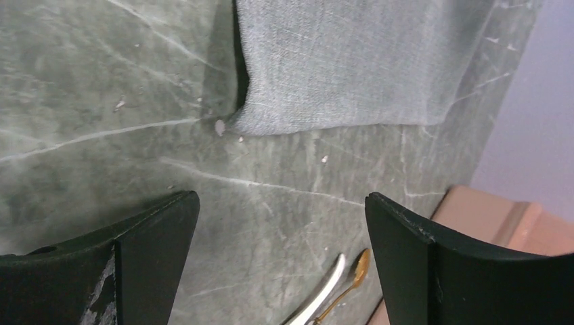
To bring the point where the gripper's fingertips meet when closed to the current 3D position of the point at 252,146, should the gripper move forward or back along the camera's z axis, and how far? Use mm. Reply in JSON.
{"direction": "forward", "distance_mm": 19}

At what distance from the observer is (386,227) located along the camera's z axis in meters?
0.115

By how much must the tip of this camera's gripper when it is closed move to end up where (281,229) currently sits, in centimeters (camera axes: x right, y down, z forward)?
(-0.2, 3.2, 6.7)

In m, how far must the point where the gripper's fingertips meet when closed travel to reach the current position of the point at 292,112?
0.046

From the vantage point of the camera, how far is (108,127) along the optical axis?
0.115 meters

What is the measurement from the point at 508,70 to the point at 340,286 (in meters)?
0.443

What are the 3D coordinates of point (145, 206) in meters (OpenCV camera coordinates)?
(-0.069, 0.021, 0.137)

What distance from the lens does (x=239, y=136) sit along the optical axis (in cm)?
16.0

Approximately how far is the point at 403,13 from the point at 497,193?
499 millimetres

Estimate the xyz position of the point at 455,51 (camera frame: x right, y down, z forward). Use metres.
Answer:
(0.152, -0.102, 0.271)

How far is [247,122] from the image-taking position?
0.134m

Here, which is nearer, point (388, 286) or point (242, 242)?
point (388, 286)

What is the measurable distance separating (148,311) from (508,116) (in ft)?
2.074

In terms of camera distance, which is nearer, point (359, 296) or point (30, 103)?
point (30, 103)

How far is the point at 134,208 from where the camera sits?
134mm

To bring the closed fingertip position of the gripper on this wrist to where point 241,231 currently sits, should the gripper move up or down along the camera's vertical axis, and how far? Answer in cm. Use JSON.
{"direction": "down", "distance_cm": 2.6}

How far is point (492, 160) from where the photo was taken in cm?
55.9

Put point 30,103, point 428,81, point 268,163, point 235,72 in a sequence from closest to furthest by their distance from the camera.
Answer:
point 30,103
point 235,72
point 268,163
point 428,81

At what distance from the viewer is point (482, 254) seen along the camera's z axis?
0.063 m

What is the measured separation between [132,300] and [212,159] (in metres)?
0.077

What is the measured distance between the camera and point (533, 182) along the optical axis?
0.519 m

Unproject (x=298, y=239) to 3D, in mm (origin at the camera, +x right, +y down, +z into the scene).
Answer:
(5, 63, 237)

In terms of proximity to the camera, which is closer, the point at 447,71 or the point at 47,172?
the point at 47,172

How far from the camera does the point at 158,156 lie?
0.436ft

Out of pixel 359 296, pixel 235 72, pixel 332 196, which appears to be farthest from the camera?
pixel 359 296

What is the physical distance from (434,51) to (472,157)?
342 millimetres
